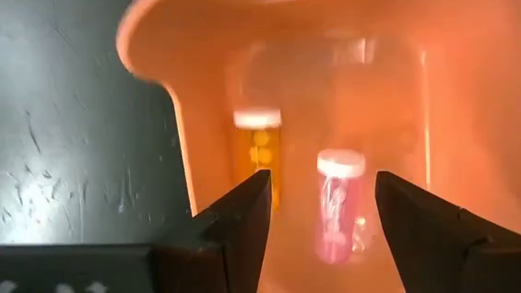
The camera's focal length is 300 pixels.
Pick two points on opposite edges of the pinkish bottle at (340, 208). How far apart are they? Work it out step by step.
Actual size ≈ 7.4 cm
Opposite edges: (340, 149), (340, 262)
Size in pixels = 262 − 149 = 113 px
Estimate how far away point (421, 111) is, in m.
0.17
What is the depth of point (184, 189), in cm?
20.5
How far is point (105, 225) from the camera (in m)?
0.22
